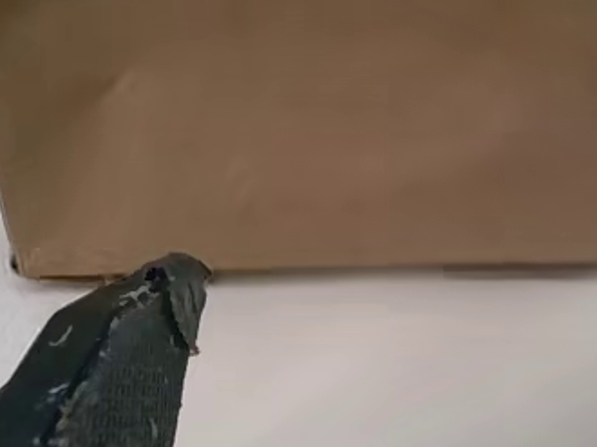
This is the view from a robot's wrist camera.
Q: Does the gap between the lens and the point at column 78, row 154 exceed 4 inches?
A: Yes
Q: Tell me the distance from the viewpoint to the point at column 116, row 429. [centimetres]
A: Close to 7.7 centimetres.
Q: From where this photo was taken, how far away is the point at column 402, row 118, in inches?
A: Roughly 7.8 inches.
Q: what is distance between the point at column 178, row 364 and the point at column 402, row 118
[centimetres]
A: It's about 12.1 centimetres.
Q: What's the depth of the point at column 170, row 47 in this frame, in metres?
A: The camera is 0.185 metres from the point at column 170, row 47.
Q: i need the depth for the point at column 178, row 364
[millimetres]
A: That's 97 millimetres.
